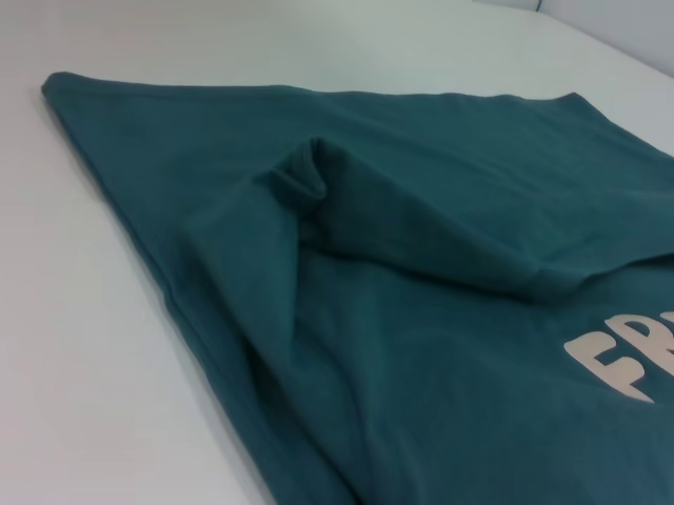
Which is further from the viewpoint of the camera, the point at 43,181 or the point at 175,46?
the point at 175,46

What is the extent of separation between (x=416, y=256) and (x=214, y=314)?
112 mm

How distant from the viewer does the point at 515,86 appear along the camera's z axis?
692 millimetres

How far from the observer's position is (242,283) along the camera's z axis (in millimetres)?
286

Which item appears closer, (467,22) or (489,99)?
(489,99)

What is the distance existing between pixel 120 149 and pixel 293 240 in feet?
0.409

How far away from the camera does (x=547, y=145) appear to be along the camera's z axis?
555 mm

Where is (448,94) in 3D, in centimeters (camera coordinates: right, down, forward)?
(11.0, -15.3, 60.3)

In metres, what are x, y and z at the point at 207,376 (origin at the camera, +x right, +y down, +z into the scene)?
(-0.047, 0.046, 0.246)

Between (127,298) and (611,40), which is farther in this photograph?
(611,40)

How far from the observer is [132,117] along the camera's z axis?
0.409 meters

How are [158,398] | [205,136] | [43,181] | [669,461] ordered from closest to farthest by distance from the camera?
[158,398] → [669,461] → [43,181] → [205,136]

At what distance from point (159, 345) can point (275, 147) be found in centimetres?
20.5

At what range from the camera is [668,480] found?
257mm

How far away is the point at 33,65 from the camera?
44.7 cm

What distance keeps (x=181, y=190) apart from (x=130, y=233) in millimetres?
48

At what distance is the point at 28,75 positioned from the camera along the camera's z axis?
433 millimetres

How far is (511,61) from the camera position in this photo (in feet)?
2.561

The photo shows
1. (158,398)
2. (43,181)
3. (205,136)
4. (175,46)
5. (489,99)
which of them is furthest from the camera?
(489,99)

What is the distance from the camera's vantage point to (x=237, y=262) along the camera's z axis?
0.977ft

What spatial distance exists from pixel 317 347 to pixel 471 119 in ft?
1.185

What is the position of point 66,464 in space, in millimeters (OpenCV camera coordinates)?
(-83, 65, 203)

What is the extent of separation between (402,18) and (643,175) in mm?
408
